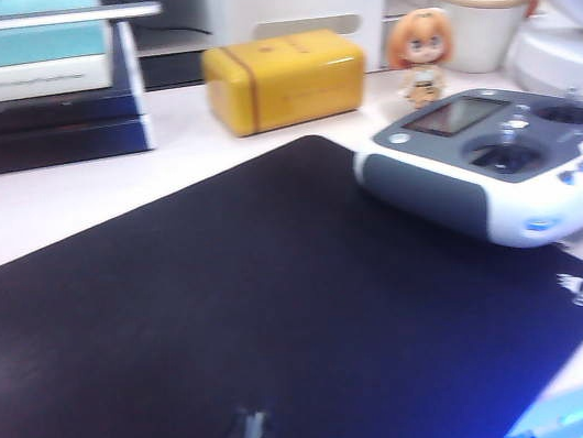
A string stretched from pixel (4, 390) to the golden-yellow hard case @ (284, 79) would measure thirty-one centimetres.
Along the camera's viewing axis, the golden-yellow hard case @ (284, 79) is forty-four centimetres out.
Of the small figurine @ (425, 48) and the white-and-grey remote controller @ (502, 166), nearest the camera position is the white-and-grey remote controller.
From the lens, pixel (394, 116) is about forty-nine centimetres away.
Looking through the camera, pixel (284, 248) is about thirty-three centimetres away.
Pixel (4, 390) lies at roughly twenty-five centimetres from the camera.
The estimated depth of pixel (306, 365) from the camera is twenty-five centimetres.
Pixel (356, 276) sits thirty centimetres from the camera.
